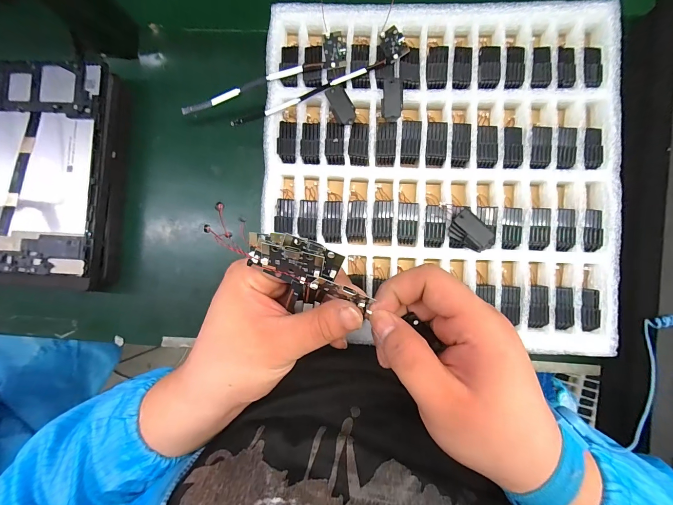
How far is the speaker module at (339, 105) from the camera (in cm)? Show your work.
Opposite edges: (332, 86), (350, 125)
Actual span ≈ 4.2 cm
Apparent span = sqrt((350 - 332)^2 + (125 - 86)^2) = 43 px
Focal length ≈ 300 px
Depth = focal length * actual span / apparent span = 300 * 4.2 / 43 = 29.3 cm
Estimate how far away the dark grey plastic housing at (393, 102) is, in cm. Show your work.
Opposite edges: (392, 78), (392, 122)
Actual span ≈ 4.3 cm
Apparent span = 122 - 78 = 44 px
Depth = focal length * actual span / apparent span = 300 * 4.3 / 44 = 29.3 cm
